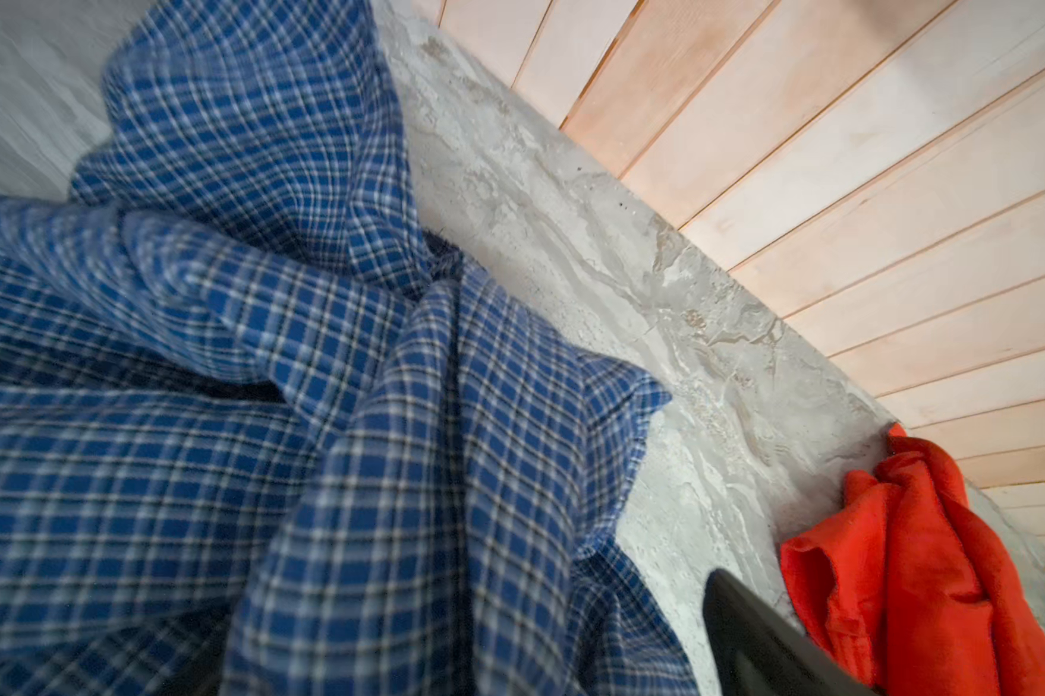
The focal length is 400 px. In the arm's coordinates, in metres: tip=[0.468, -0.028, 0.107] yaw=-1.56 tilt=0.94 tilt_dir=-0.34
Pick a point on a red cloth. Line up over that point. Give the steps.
Red cloth: pixel (902, 580)
Spot straight below the gripper: (410, 573)
Error right in the picture ≈ 0.303 m
Error up in the picture ≈ -0.012 m
Picture right, in the arm's axes = (cos(yaw), sin(yaw)) = (cos(-1.56), sin(-1.56)) = (0.011, -1.000)
Picture up, in the arm's axes = (-sin(yaw), cos(yaw)) = (1.000, 0.011)
Move = error right × picture right + error up × picture up = 0.303 × (0.011, -1.000) + (-0.012) × (1.000, 0.011) = (-0.009, -0.303) m
Goal = tip + move = (0.468, -0.028) + (-0.009, -0.303) = (0.459, -0.331) m
Length of the move = √((-0.009)² + (-0.303)²) = 0.303 m
Already lined up (within 0.02 m)? 0.303 ≥ 0.02, so no
